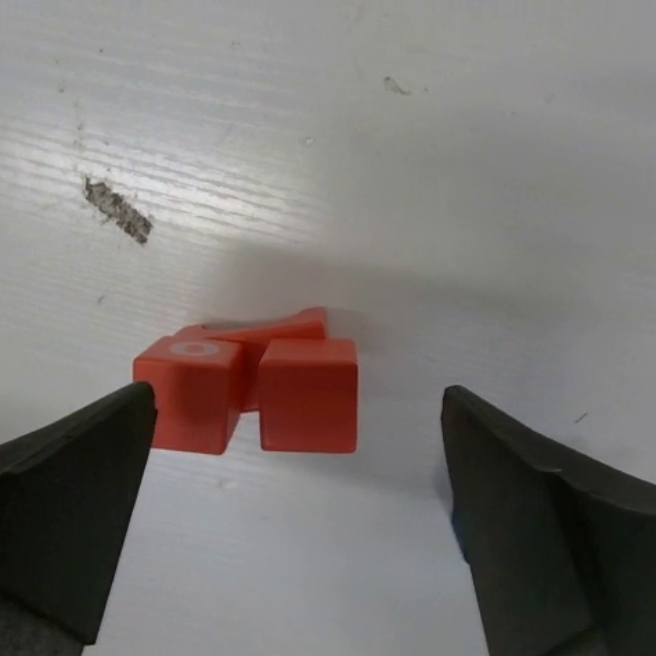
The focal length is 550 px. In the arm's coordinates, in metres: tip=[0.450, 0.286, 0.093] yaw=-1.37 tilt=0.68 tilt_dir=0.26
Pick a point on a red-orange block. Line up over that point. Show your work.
Red-orange block: at (306, 374)
Where the gripper would land: (299, 383)
Error right in the picture ≈ 0.002 m
Error up in the picture ≈ 0.003 m
Picture right, in the arm's axes = (cos(yaw), sin(yaw)) = (cos(-1.37), sin(-1.37)) = (0.199, -0.980)
Picture up, in the arm's axes = (-sin(yaw), cos(yaw)) = (0.980, 0.199)
Move = error right × picture right + error up × picture up = 0.002 × (0.199, -0.980) + 0.003 × (0.980, 0.199) = (0.003, -0.001) m
New position = tip + move = (0.450, 0.286) + (0.003, -0.001) = (0.453, 0.285) m
Length of the move = √(0.003² + (-0.001)²) = 0.003 m
Lined up before the move (within 0.02 m)? 0.003 < 0.02, so yes
